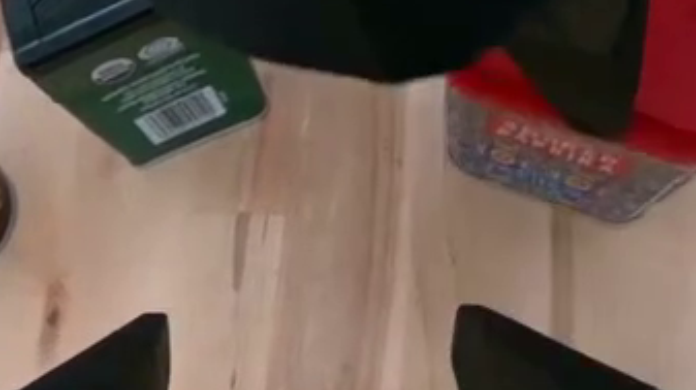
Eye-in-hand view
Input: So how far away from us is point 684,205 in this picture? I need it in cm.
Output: About 22.4 cm.
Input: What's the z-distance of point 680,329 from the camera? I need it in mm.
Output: About 213 mm.
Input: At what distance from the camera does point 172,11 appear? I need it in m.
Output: About 0.078 m.
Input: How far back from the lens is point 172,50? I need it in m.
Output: About 0.192 m.
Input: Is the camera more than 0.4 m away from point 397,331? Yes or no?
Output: No.
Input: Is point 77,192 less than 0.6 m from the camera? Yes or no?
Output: Yes.
